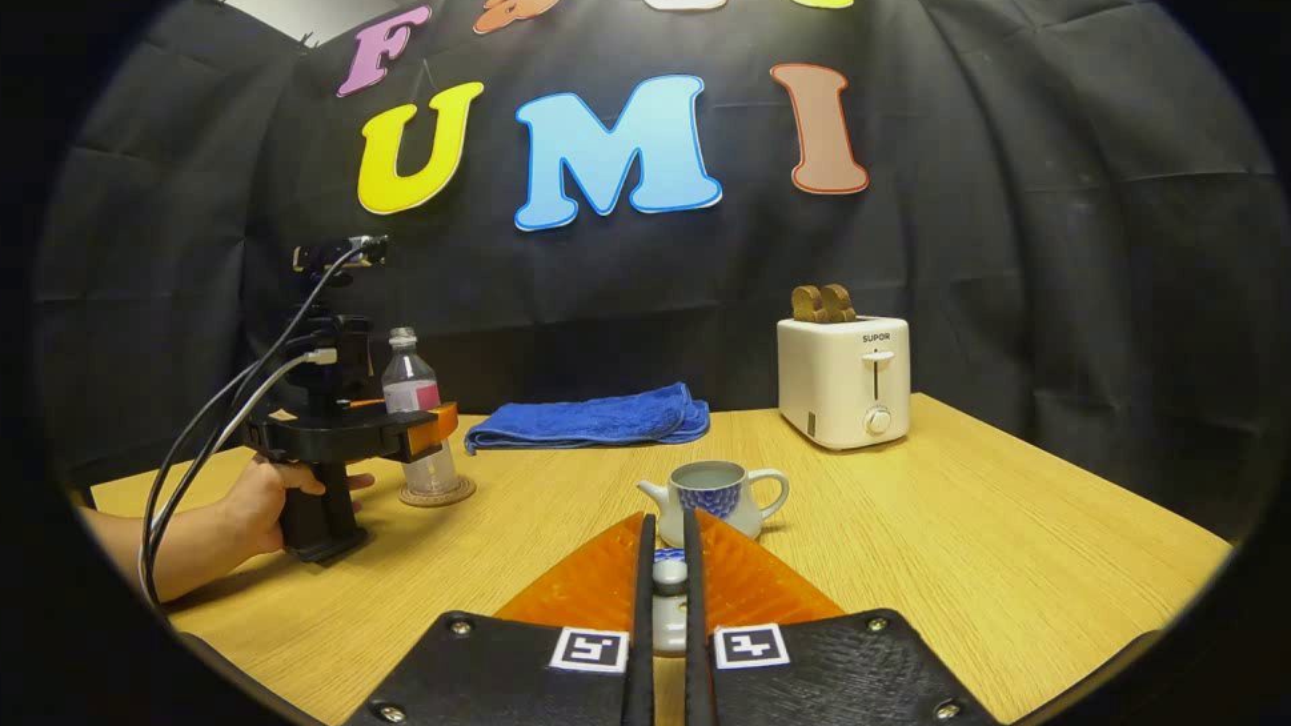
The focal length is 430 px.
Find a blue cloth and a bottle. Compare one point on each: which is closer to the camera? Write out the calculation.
Blue cloth: at (658, 416), depth ≈ 56.7 cm
Bottle: at (411, 378), depth ≈ 35.0 cm
Compare the depths: 35.0 < 56.7
Answer: bottle
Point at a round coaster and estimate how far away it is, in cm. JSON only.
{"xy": [464, 489], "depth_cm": 39.4}
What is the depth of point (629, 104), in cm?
67.2
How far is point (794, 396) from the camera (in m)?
0.547
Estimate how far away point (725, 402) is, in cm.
68.7
